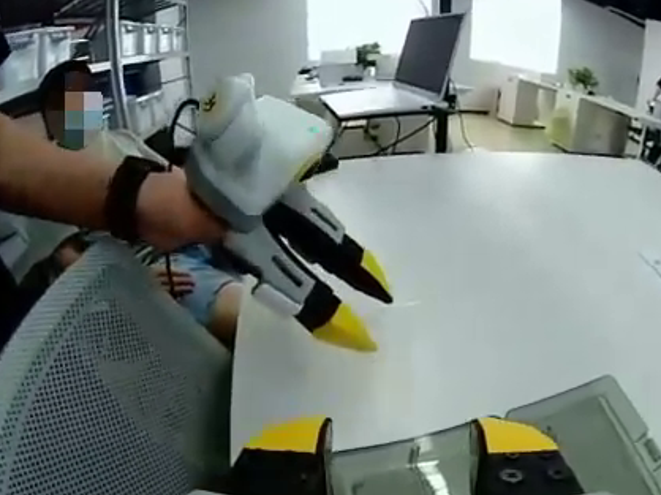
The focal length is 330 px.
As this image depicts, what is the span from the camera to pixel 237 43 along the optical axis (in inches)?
142.19

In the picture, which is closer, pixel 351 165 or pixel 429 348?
pixel 429 348

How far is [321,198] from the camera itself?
573mm

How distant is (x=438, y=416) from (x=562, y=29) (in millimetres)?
5786

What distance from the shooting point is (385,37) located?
361.4 centimetres

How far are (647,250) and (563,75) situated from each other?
5.298 metres

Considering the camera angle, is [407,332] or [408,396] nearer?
[408,396]

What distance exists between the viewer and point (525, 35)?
3553 millimetres

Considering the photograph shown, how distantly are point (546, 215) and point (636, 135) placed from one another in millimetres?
4439

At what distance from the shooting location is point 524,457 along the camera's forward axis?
63mm

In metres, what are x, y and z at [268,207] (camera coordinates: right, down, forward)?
(-0.037, -0.023, 0.193)

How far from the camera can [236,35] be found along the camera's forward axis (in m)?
3.556

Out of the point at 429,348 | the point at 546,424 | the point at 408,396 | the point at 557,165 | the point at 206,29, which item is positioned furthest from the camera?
the point at 206,29

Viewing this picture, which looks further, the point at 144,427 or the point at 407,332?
the point at 407,332

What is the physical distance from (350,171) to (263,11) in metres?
4.077

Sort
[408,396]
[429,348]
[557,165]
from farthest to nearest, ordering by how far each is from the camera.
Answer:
[557,165]
[429,348]
[408,396]

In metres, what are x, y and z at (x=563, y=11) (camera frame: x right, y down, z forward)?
(3.313, -3.807, 3.214)

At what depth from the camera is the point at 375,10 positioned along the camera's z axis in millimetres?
3442

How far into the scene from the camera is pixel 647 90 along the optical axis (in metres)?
3.217

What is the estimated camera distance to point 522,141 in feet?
11.062

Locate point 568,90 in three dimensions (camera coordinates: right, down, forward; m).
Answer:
(2.708, -1.965, 2.898)

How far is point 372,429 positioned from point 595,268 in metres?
0.365

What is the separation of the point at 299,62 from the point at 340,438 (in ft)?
14.376
